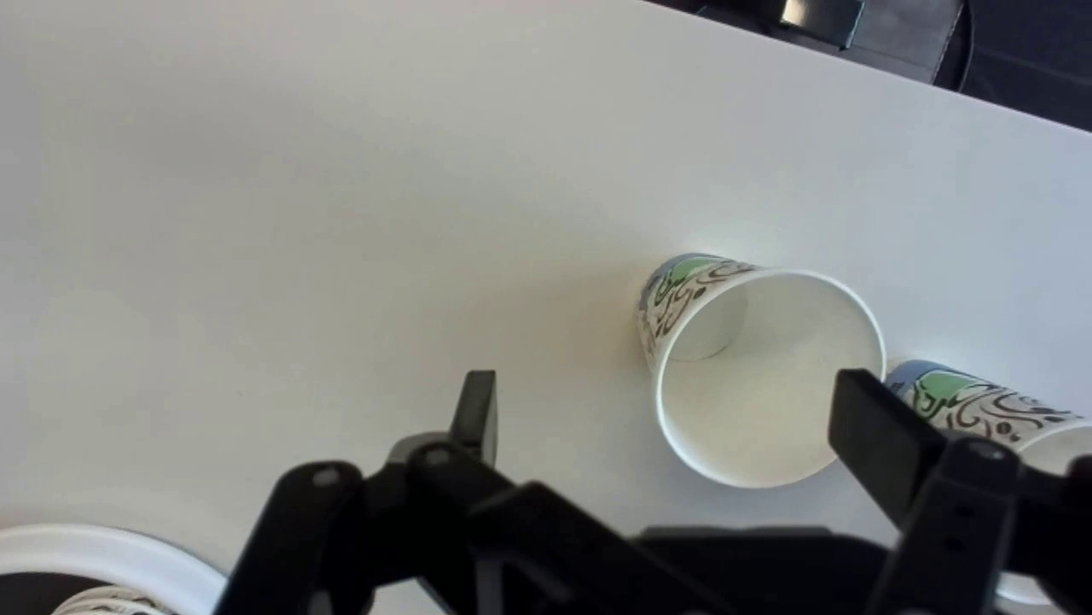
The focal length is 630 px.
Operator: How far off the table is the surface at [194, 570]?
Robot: 0.6 inches.
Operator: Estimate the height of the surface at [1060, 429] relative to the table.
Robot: 4.1 inches.
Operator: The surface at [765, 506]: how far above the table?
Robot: 0.0 inches.
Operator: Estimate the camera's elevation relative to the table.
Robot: 12.6 inches.
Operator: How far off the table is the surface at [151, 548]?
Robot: 0.6 inches.
